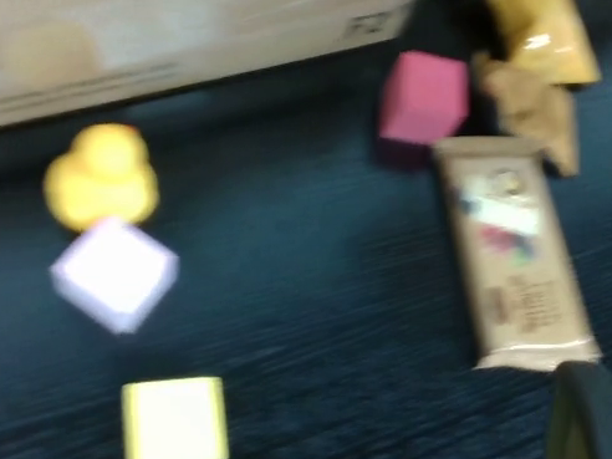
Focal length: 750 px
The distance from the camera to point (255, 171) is 427 mm.
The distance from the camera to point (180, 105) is 436 mm.
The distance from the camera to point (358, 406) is 380 mm.
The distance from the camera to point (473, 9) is 514 mm.
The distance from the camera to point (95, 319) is 373 mm.
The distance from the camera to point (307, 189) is 428 mm.
